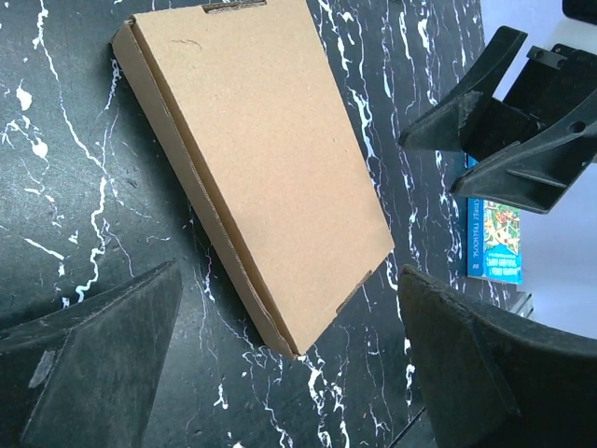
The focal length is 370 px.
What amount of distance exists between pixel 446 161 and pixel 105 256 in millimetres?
417

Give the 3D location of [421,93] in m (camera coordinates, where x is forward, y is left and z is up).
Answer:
(0.426, -0.152, 0.155)

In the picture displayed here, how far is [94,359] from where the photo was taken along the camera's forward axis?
0.279 feet

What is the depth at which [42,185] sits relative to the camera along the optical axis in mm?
161

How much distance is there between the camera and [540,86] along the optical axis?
274mm

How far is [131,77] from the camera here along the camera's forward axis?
7.24 inches

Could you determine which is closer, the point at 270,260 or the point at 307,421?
the point at 270,260

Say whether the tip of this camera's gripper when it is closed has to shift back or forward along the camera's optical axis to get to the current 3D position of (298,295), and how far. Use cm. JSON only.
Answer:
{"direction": "forward", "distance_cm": 7.2}

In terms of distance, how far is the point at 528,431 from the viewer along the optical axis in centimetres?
6.9

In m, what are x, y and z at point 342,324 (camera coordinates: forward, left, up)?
(0.300, -0.042, -0.080)

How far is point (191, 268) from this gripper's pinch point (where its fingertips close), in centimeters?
8.2

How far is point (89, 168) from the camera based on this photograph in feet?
0.57

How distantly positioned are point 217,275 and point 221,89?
106 millimetres

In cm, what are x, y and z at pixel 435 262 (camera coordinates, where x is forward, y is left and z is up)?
(42.5, -16.7, -4.2)

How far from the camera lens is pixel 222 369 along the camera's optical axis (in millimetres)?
219

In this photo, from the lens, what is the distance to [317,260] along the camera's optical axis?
0.770ft

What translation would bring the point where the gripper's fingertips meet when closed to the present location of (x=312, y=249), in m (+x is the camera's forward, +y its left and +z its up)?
(0.083, -0.015, 0.004)

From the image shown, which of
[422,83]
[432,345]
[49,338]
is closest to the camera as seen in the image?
[49,338]

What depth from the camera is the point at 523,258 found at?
26.30 inches

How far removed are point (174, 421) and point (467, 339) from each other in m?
0.17

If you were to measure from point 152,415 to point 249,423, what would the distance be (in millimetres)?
67

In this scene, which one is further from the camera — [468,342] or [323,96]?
[323,96]

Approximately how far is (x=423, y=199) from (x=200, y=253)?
288 mm

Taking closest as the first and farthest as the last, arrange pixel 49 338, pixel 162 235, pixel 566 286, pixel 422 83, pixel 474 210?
pixel 49 338 < pixel 162 235 < pixel 422 83 < pixel 474 210 < pixel 566 286

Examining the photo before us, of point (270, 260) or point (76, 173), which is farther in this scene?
point (270, 260)

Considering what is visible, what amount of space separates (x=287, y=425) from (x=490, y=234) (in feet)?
1.26

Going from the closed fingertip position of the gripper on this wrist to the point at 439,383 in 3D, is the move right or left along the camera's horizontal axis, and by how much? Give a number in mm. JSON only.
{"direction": "right", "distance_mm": 45}
